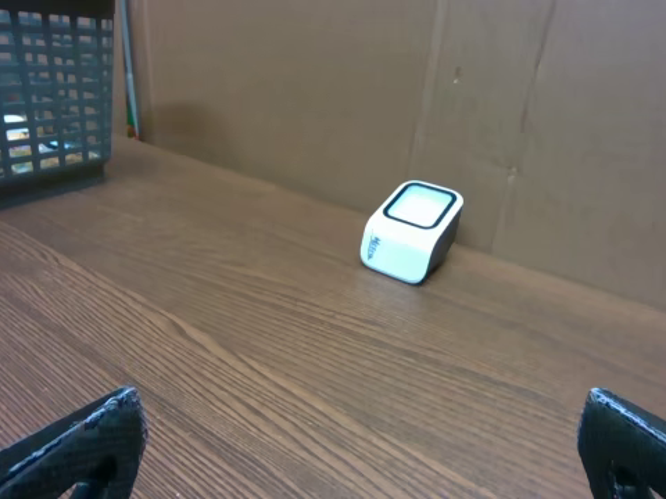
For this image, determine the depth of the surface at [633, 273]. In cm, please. roughly 53.6 cm
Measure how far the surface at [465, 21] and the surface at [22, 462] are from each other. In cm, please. roughly 63.6 cm
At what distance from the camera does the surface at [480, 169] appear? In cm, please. roughly 61.2 cm
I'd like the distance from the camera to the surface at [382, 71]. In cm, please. roughly 65.6 cm
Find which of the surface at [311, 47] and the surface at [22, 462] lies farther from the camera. the surface at [311, 47]
